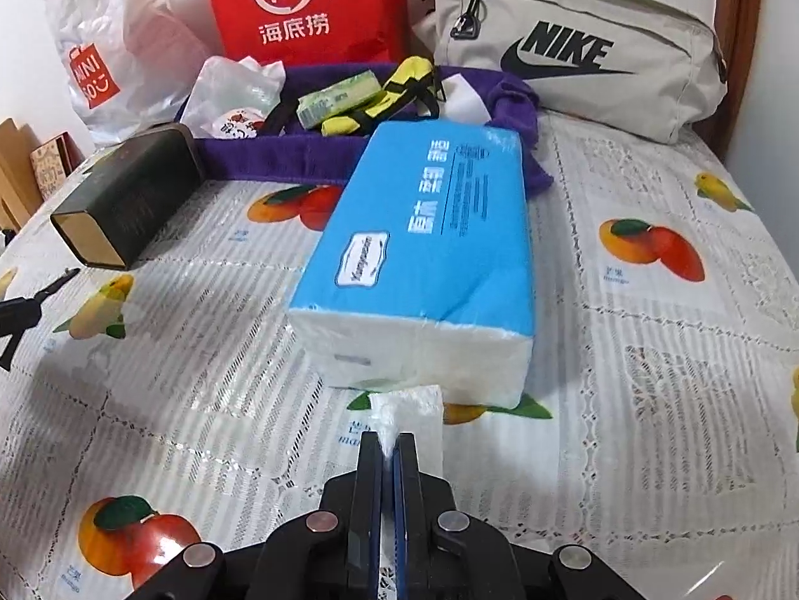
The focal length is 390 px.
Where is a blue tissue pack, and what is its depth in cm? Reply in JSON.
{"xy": [415, 288], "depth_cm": 13.2}
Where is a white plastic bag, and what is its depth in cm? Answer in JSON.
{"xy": [133, 61], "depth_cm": 31.5}
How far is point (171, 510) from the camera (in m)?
0.147
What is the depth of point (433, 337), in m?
0.131
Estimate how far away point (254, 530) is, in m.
0.141
